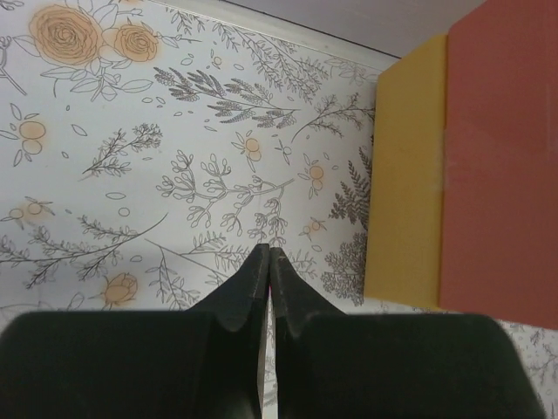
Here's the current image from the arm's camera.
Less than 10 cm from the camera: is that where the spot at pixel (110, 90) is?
no
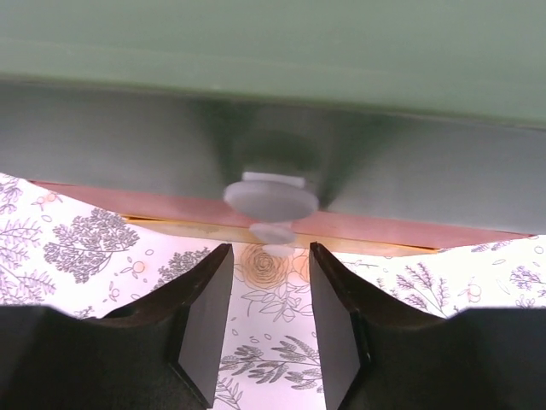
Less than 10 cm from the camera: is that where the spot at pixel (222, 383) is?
no
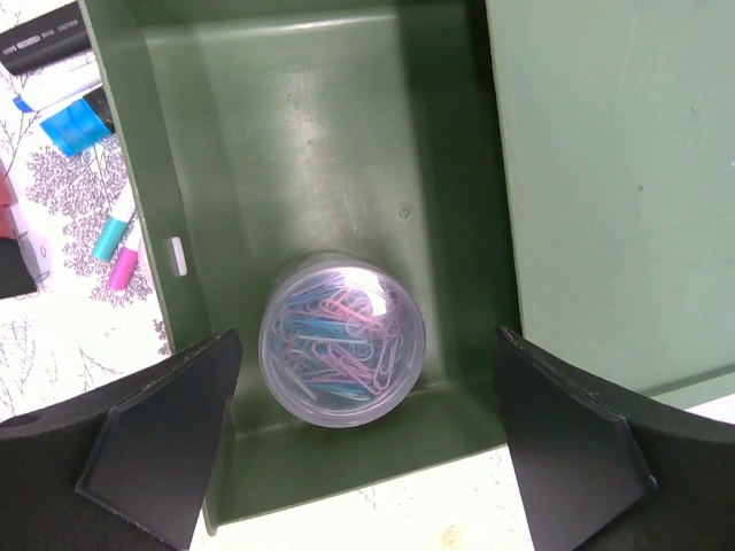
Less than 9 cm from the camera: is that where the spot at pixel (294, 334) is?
no
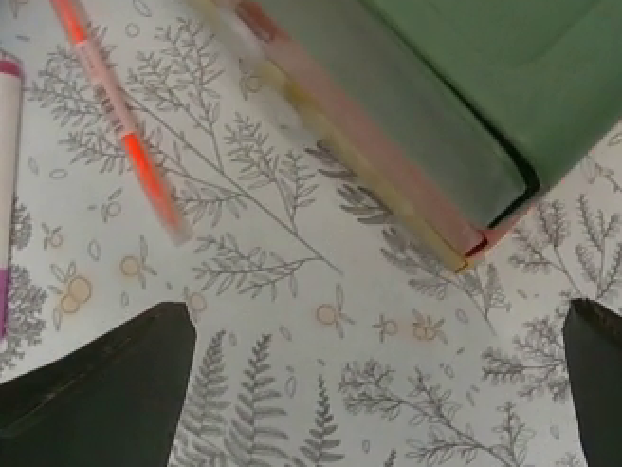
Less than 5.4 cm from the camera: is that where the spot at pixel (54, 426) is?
no
